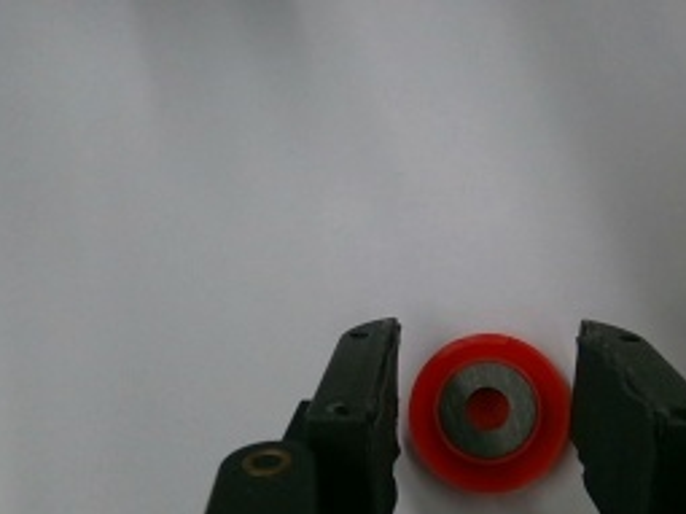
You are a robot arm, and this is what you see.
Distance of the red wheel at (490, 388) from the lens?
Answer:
10.9 centimetres
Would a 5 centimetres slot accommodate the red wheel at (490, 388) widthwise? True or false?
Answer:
True
